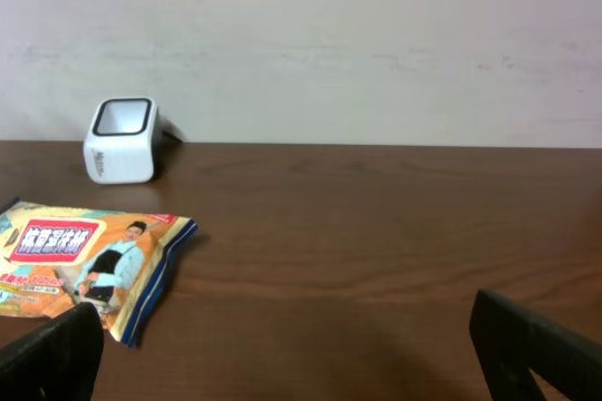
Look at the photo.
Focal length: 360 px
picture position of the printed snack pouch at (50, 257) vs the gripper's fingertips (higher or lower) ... higher
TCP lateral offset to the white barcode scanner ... 204 millimeters to the left
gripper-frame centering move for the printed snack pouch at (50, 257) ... 197 millimeters to the left, 103 millimeters down
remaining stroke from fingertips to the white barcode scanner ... 387 millimeters
